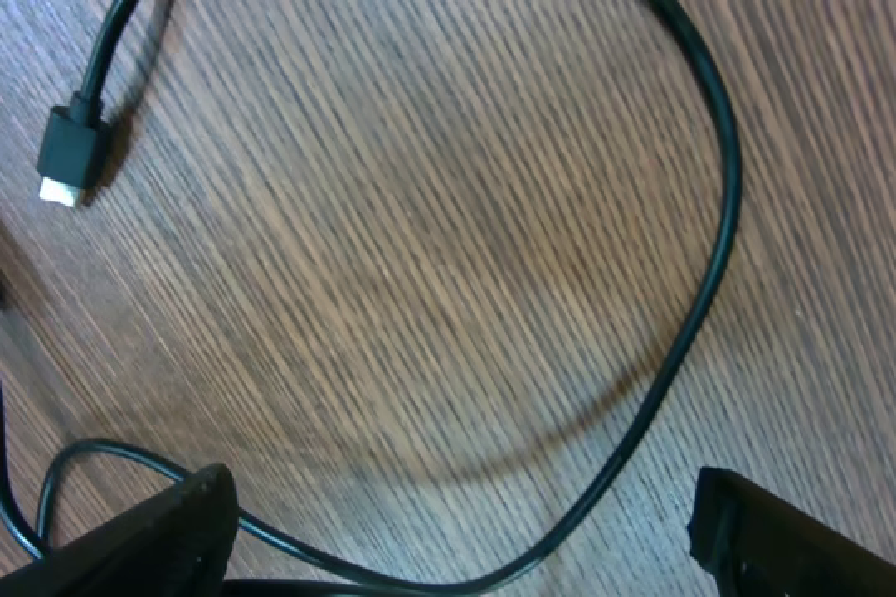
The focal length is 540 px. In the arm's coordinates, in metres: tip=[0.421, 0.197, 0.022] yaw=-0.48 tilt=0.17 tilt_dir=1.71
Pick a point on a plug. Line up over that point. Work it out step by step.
Plug: pixel (73, 151)
Going straight down, the gripper lands at: (486, 407)
Gap right in the picture ≈ -0.089 m
Gap up in the picture ≈ 0.057 m
Picture right, in the arm's axes = (cos(yaw), sin(yaw)) = (cos(-0.48), sin(-0.48)) = (0.887, -0.462)
Picture up, in the arm's axes = (-sin(yaw), cos(yaw)) = (0.462, 0.887)
Move = gap right × picture right + gap up × picture up = -0.089 × (0.887, -0.462) + 0.057 × (0.462, 0.887) = (-0.053, 0.092) m
Target = tip + move = (0.421, 0.197) + (-0.053, 0.092) = (0.368, 0.289) m
Length of the move = √((-0.053)² + 0.092²) = 0.106 m
Lined up before the move (within 0.02 m)? 0.106 ≥ 0.02, so no
